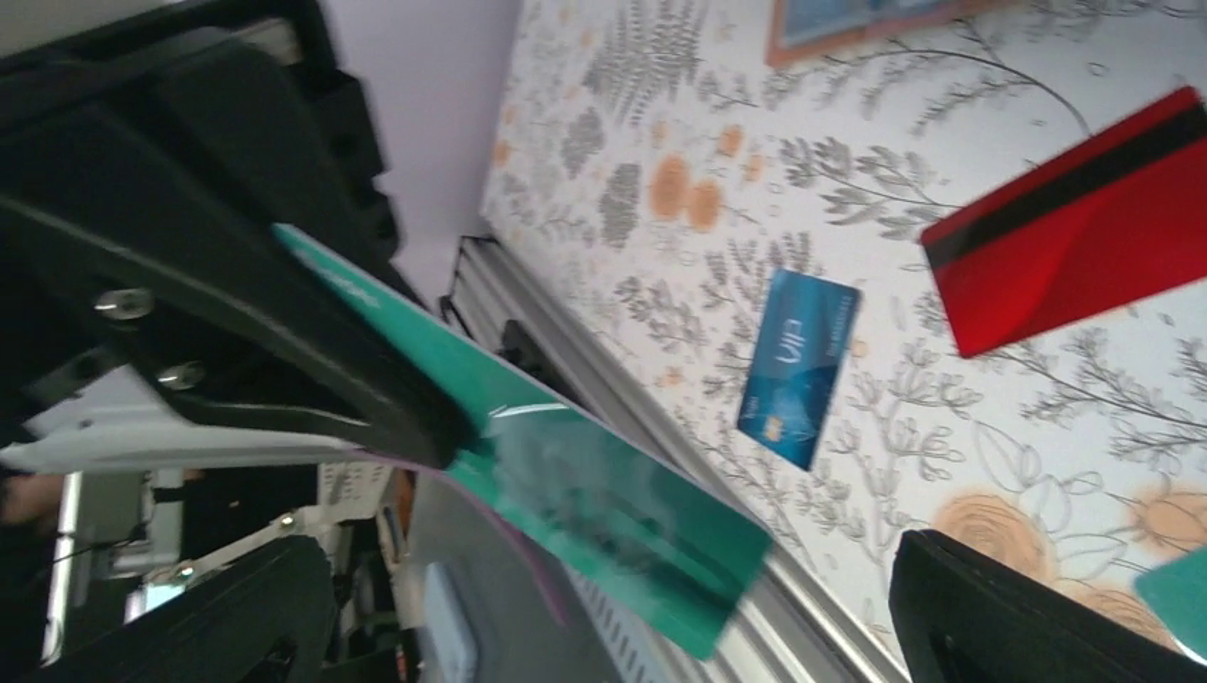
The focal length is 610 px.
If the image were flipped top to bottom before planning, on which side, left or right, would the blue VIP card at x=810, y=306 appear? right
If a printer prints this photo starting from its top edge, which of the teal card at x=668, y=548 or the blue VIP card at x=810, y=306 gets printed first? the blue VIP card
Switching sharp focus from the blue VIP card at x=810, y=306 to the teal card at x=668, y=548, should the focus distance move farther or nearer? nearer
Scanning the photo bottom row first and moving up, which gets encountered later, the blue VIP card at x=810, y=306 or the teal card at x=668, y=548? the blue VIP card
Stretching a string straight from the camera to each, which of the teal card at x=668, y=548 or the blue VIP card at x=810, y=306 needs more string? the blue VIP card
